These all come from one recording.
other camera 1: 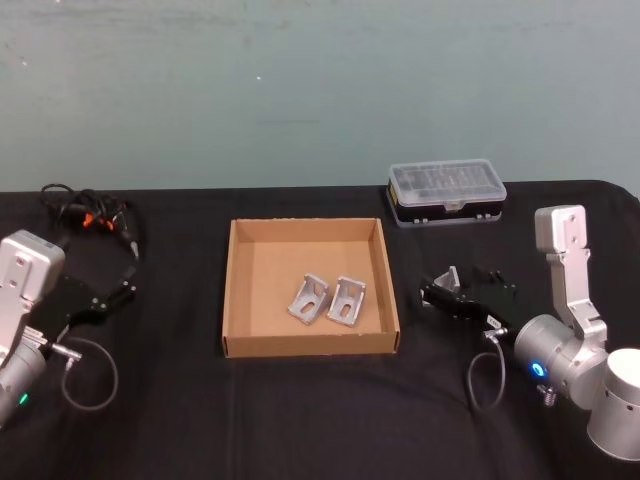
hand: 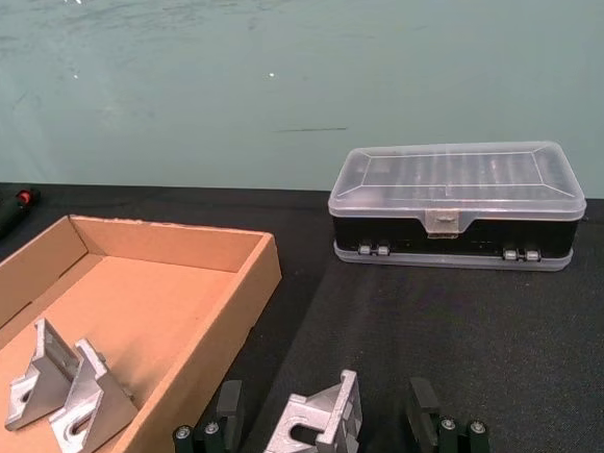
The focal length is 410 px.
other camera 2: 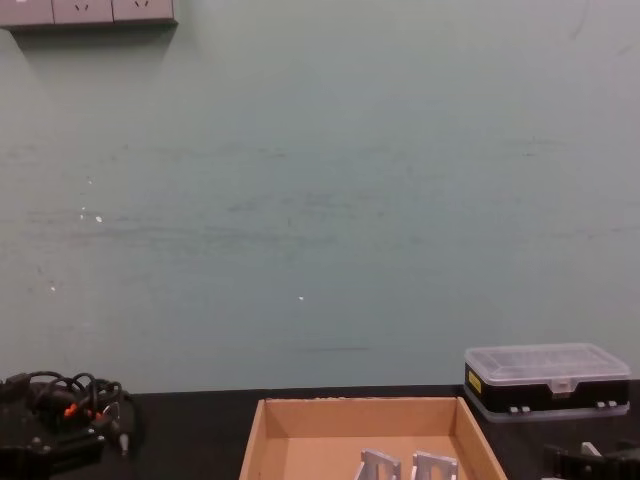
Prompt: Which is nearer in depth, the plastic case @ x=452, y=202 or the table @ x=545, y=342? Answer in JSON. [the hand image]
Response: {"value": "table"}

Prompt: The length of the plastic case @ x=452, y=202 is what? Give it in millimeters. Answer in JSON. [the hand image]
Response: {"value_mm": 154}

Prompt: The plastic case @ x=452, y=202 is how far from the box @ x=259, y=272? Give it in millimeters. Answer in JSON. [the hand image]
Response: {"value_mm": 132}

